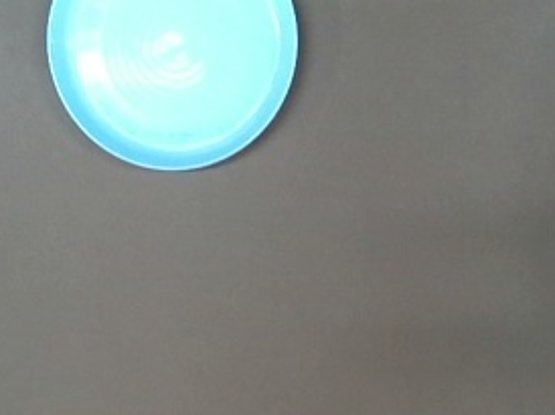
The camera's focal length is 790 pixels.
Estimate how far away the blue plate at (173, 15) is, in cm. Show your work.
True size ≈ 18.4 cm
Edges: (47, 40), (296, 40)
Apparent size = 296 - 47 = 249 px
Distance = focal length * true size / apparent size = 790 * 18.4 / 249 = 58.4 cm
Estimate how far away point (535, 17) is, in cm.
57.2
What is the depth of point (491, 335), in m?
0.615
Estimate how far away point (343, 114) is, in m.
0.593
